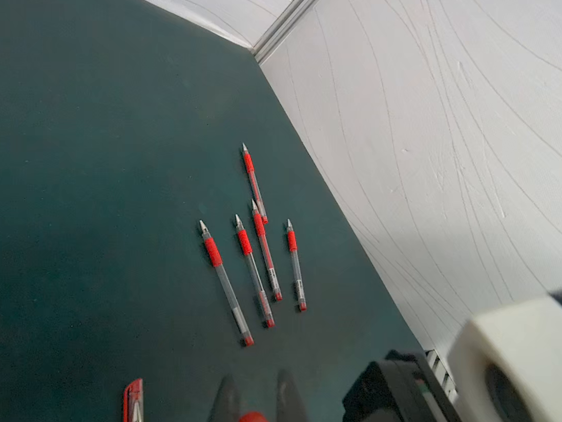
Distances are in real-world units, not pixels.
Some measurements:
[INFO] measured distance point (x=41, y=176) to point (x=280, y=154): 41.4 cm
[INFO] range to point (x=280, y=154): 62.5 cm
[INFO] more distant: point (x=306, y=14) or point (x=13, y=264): Point (x=306, y=14)
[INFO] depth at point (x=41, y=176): 26.8 cm
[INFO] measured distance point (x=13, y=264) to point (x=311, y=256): 38.0 cm
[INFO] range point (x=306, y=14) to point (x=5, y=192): 73.6 cm
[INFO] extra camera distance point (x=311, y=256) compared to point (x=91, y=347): 28.8 cm
